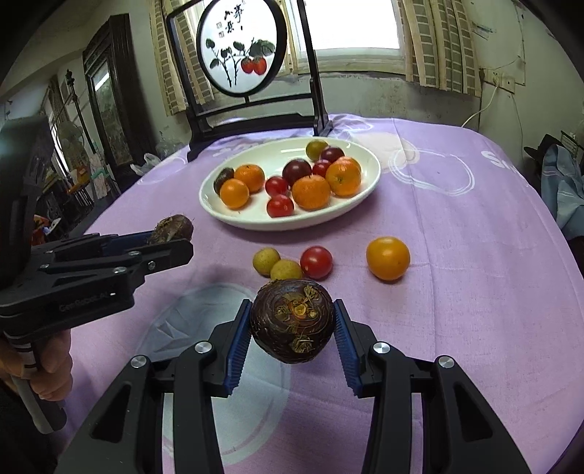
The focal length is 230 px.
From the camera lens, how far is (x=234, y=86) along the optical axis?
1.418 feet

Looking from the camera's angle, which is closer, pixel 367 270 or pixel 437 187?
pixel 367 270

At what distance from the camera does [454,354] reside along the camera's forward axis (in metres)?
0.124

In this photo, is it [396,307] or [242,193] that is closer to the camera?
[396,307]

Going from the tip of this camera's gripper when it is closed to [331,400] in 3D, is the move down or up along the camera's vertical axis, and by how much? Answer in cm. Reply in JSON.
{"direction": "down", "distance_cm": 6.7}

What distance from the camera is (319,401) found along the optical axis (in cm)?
12.8

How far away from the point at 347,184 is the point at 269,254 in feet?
0.420

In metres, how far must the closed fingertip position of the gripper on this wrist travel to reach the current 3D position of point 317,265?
0.071

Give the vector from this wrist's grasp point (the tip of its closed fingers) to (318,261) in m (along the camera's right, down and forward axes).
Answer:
(0.021, -0.025, 0.065)

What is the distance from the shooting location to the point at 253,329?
0.107 meters

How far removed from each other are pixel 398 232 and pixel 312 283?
0.154 m

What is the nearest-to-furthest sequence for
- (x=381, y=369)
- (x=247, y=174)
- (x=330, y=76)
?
(x=381, y=369)
(x=247, y=174)
(x=330, y=76)

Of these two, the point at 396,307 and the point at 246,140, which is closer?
the point at 396,307

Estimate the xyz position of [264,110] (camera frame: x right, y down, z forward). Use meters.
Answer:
(-0.154, -0.744, 1.042)

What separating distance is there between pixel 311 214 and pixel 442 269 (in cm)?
13.8

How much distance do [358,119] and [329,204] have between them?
14.78 inches

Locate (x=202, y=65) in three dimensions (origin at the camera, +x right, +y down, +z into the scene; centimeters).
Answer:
(-24.7, -49.9, 42.3)

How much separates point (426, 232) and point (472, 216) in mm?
80

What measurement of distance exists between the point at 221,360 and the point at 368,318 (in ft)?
0.419

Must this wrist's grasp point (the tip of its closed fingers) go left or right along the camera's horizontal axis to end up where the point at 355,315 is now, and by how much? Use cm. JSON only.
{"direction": "right", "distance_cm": 4.9}

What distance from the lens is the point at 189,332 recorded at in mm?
182

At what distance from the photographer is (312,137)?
379 mm

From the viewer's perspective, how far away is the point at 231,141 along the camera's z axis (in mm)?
541

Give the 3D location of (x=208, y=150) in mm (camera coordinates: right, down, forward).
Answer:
(-231, -269, 546)

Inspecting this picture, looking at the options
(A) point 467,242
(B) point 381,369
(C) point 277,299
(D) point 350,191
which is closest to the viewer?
(B) point 381,369

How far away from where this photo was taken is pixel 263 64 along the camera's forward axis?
34.6cm

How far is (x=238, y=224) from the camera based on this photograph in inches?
9.14
